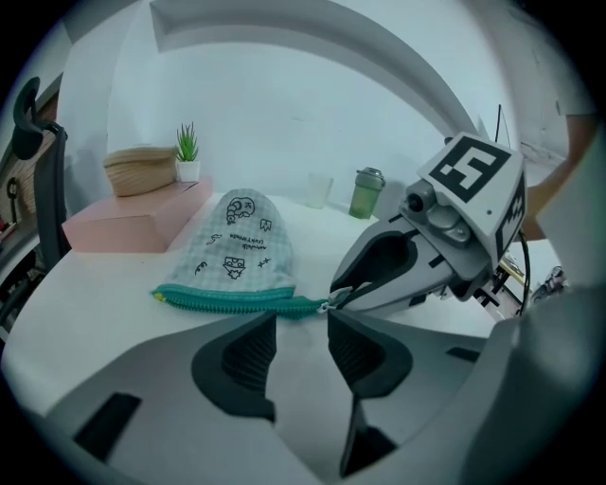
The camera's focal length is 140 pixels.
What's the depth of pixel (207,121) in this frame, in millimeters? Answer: about 352 millimeters
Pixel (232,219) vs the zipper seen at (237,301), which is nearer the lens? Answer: the zipper seen at (237,301)
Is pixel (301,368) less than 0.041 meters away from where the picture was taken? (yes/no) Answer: no
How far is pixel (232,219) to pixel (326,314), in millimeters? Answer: about 165 millimeters
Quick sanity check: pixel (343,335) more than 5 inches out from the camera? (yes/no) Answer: no
